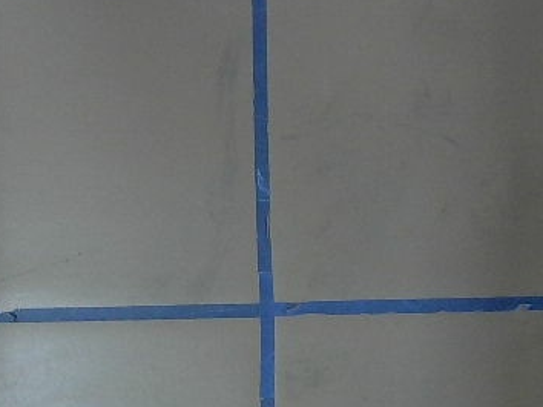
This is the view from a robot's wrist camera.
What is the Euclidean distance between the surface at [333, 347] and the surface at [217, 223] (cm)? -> 12.0 centimetres
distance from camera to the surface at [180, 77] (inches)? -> 19.6 inches
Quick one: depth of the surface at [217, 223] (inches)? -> 19.6 inches
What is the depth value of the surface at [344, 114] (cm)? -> 50.2 centimetres
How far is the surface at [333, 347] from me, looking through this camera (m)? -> 0.500 metres
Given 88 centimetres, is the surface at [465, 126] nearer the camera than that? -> yep
